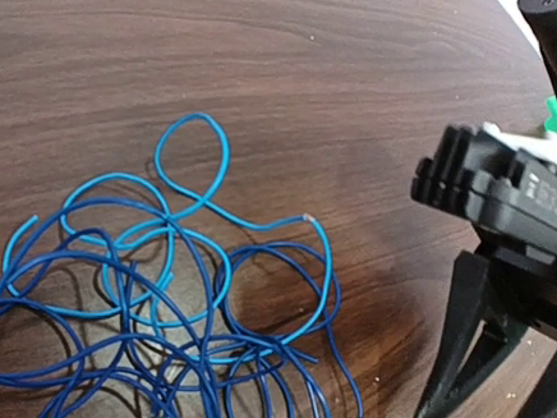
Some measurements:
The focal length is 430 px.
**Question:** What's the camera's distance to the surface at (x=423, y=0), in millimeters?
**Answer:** 427

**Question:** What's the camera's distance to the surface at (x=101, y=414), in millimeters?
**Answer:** 137

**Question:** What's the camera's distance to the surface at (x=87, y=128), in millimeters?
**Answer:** 184

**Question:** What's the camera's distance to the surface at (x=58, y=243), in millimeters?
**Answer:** 157

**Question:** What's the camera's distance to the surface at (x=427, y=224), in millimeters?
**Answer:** 259

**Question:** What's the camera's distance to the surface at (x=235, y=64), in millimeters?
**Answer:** 245

